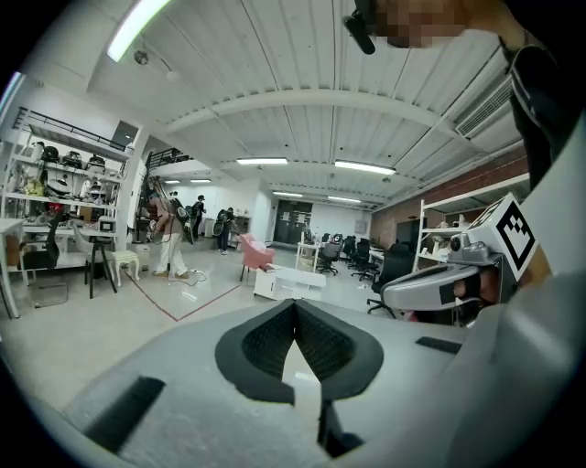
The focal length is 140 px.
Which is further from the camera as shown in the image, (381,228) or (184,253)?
(381,228)

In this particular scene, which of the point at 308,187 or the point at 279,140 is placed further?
the point at 308,187

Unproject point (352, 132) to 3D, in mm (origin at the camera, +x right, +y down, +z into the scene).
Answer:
(1052, -1725, 2023)

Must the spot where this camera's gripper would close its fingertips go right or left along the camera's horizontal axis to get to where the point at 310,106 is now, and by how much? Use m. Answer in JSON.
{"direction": "right", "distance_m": 0.256}

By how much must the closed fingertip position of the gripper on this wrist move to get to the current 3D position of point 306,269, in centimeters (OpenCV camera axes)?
(38.5, 109.1, 390.2)

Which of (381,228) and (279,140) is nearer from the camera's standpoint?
(279,140)

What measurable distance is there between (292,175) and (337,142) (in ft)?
7.09

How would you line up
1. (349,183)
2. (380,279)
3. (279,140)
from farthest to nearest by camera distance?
(349,183), (279,140), (380,279)

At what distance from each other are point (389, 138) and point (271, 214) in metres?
4.53

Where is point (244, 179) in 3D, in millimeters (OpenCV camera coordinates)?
(-1813, -1939, 4893)

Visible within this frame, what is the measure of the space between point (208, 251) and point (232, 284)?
8.102ft

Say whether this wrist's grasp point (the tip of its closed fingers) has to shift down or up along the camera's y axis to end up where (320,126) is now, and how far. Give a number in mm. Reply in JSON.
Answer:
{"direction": "up", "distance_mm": 1869}

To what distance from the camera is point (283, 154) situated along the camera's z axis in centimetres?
323.7

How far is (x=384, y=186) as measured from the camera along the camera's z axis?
3.86 meters

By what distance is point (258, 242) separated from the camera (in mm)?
3005

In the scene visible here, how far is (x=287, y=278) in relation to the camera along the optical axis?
188.0 cm

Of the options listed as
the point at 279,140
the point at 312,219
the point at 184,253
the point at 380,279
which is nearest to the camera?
the point at 380,279

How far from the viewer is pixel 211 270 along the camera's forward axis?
263.6cm

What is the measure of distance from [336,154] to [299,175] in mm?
1736

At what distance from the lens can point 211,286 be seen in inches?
77.18

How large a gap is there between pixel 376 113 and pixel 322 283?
261.6cm

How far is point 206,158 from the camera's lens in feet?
11.26

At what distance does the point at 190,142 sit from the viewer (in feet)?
8.92

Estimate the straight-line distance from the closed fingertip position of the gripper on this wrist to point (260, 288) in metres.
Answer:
2.05

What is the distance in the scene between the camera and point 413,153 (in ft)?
6.58

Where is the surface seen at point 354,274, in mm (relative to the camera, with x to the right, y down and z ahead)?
(1987, 1417, 4129)

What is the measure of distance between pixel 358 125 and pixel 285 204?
3.72 metres
